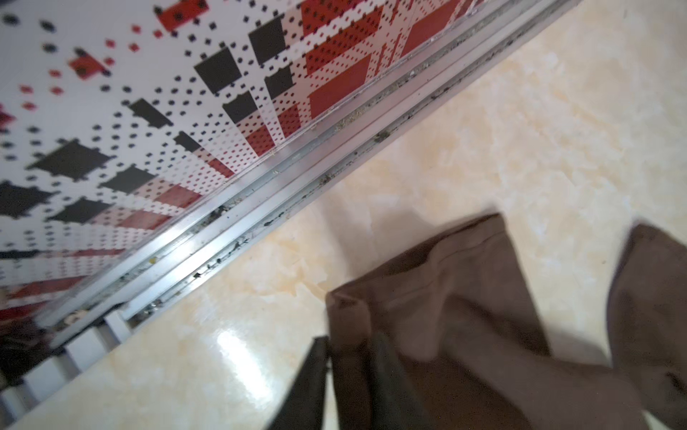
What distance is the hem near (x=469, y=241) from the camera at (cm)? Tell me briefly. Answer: About 18.2 cm.
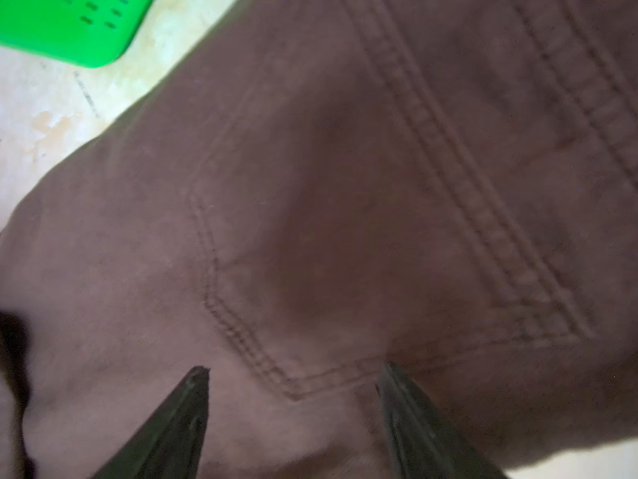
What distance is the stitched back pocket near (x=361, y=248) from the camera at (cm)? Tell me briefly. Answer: About 10.8 cm.
